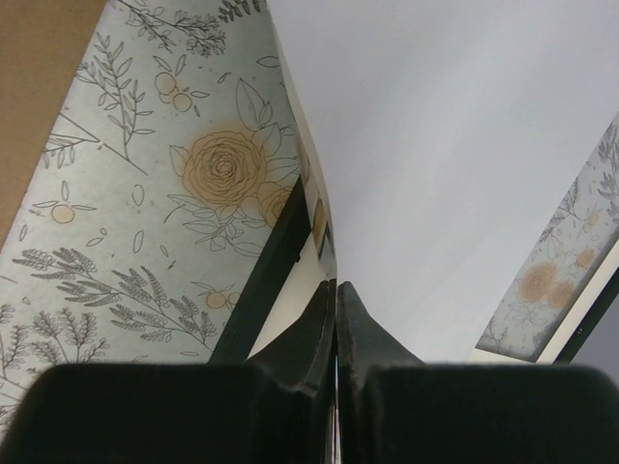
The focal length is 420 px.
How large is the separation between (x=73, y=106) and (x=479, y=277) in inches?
10.69

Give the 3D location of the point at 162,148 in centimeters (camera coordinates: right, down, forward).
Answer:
(-6.9, -4.0, 20.4)

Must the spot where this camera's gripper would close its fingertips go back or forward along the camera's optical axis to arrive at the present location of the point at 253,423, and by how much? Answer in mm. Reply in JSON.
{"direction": "back", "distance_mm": 118}

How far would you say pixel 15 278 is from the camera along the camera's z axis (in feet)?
0.673

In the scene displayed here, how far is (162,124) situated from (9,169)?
0.065 metres

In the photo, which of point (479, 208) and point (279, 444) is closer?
point (279, 444)

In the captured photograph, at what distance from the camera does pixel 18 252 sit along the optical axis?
0.201 metres

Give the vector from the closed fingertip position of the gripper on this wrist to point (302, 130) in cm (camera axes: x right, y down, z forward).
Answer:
(-1.3, -7.2, 6.6)

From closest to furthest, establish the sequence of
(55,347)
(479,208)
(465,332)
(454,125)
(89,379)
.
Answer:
1. (89,379)
2. (55,347)
3. (454,125)
4. (479,208)
5. (465,332)

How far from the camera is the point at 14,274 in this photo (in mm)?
204

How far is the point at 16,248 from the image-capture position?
0.200m

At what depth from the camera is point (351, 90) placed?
0.224 metres

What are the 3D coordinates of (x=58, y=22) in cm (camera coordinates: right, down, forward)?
(-9.9, -8.3, 17.2)

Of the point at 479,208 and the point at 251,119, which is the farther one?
the point at 479,208

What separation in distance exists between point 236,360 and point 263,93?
6.23 inches

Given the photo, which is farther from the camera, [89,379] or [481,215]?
[481,215]

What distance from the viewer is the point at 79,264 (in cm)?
21.2

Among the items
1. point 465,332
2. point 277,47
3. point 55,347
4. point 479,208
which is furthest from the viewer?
point 465,332

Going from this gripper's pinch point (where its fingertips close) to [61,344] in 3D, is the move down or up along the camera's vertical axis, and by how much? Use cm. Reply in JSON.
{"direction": "down", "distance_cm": 3.9}

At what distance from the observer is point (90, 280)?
21.7cm

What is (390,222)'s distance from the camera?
10.26 inches

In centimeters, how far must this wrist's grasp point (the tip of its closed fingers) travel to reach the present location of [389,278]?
13.3

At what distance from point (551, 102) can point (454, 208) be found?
0.098 meters

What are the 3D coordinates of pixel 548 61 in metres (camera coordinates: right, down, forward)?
(0.155, -0.110, 0.259)

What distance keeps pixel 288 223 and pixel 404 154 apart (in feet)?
0.265

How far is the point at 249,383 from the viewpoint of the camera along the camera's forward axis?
0.107 ft

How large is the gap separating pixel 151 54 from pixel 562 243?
0.328m
